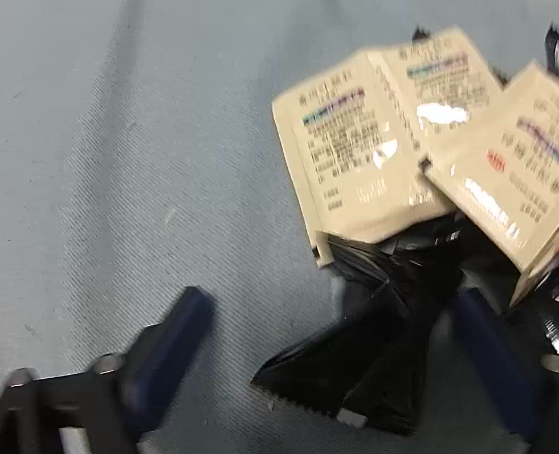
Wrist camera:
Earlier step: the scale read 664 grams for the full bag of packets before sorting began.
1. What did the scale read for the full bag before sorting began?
The scale read 664 grams.
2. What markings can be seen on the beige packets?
They have lines of small dark printed text, with a coloured strip near the top.
3. Of the black packet located at column 354, row 358 and the surface at column 326, row 38, which one is farther from the camera?
The surface at column 326, row 38
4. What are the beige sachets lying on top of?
They are lying on top of shiny black plastic packaging.
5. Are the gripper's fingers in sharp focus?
No, the dark gripper fingers at the bottom of the photo look blurry.
